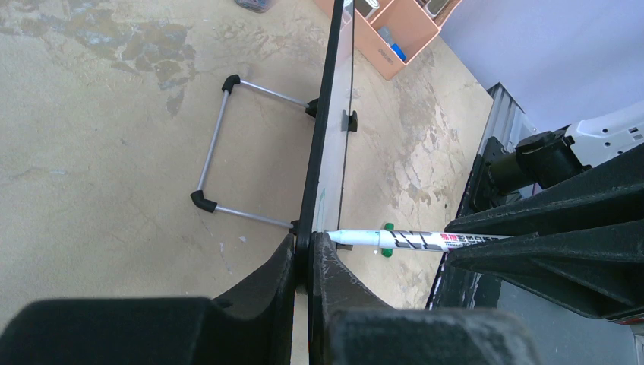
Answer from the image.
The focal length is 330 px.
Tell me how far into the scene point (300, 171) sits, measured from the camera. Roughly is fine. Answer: Approximately 38 cm.
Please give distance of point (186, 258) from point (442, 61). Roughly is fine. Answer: Approximately 61 cm.
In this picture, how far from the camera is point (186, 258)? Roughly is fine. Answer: Approximately 28 cm.
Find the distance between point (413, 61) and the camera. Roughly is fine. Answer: Approximately 60 cm.
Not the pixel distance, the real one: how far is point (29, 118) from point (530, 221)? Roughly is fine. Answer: Approximately 35 cm.
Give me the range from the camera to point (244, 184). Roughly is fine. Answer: Approximately 33 cm.
